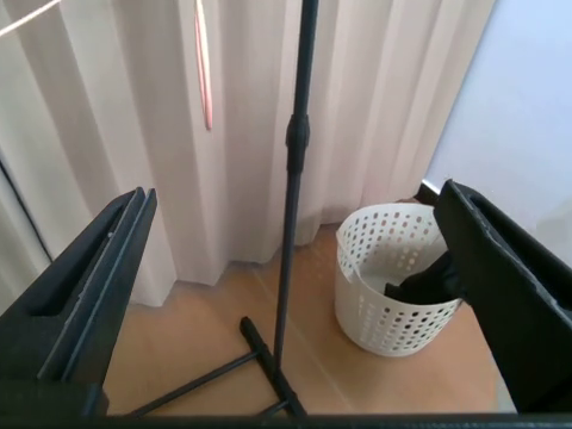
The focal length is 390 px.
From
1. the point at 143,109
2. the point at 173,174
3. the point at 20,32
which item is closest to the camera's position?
the point at 20,32

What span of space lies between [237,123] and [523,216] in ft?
3.398

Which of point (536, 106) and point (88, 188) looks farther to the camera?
point (536, 106)

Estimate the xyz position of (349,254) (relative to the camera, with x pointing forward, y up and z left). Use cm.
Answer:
(129.9, -13.1, -20.8)

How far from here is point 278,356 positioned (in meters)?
1.018

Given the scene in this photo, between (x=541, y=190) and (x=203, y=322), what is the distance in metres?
1.170

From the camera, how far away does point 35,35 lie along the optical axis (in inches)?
25.50

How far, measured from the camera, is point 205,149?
0.977m

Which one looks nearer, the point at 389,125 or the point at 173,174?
the point at 173,174

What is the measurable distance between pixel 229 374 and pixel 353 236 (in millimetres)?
559

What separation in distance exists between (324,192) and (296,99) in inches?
33.65

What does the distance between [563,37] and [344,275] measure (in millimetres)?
900

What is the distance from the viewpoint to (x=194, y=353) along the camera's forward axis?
1148 mm

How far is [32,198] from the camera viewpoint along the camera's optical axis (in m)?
0.772

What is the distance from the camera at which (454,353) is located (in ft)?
3.997

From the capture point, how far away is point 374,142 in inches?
53.28

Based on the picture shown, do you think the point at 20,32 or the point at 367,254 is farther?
the point at 367,254

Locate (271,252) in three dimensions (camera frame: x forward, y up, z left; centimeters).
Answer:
(138.0, -13.2, 5.6)

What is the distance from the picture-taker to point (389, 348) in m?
1.141

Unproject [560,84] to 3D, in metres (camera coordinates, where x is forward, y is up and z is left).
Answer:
(1.157, 0.377, -0.789)

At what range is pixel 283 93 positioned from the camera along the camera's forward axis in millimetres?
990

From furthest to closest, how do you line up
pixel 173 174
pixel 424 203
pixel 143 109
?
pixel 424 203 → pixel 173 174 → pixel 143 109

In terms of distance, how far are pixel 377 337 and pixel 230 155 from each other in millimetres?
660
